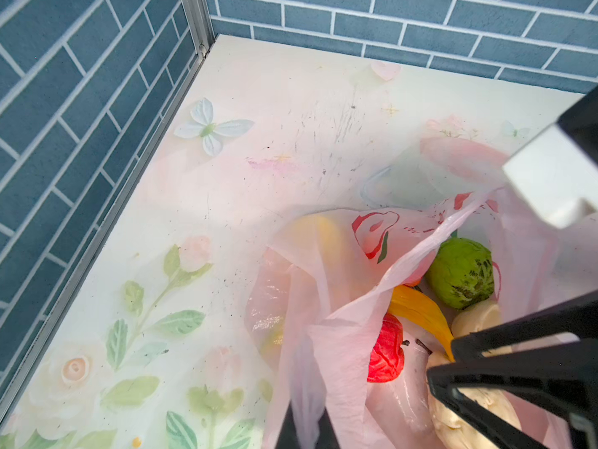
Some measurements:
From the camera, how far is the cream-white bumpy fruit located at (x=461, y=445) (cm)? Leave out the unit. 21.2
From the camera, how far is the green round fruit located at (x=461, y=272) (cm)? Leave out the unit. 27.3
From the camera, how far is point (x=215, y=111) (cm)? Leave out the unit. 47.4
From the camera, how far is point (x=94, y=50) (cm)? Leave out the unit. 37.8
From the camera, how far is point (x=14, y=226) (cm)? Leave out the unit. 31.0
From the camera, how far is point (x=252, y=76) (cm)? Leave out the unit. 51.4
